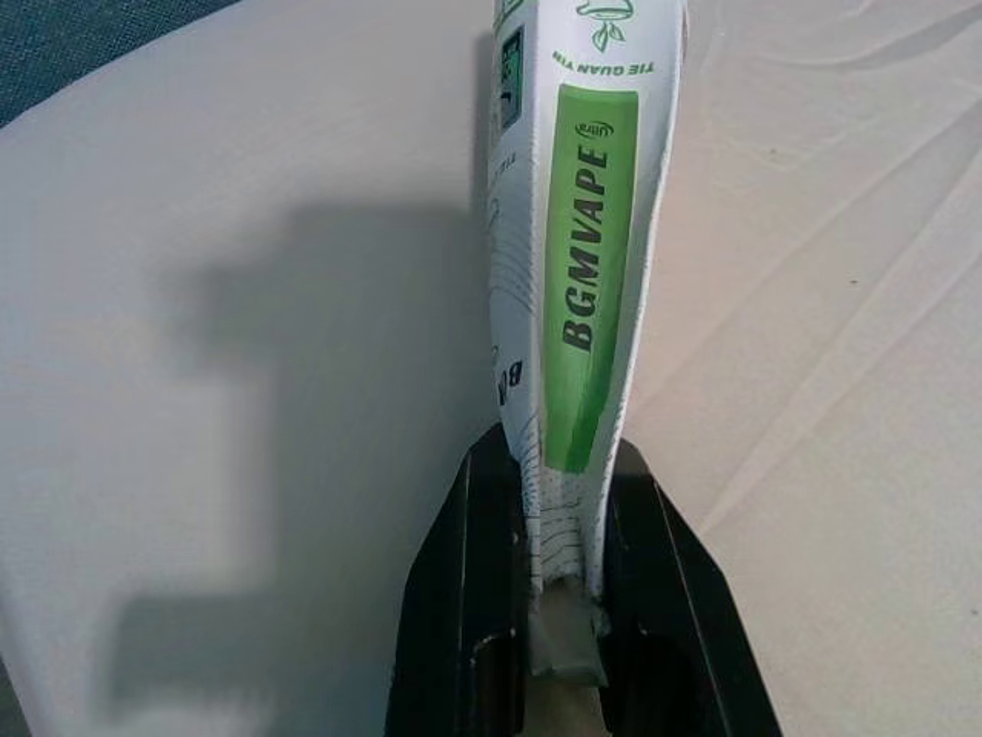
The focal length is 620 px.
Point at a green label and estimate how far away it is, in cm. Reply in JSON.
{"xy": [594, 149], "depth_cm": 11.4}
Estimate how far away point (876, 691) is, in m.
0.09
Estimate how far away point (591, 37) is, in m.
0.12
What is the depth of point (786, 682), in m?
0.09
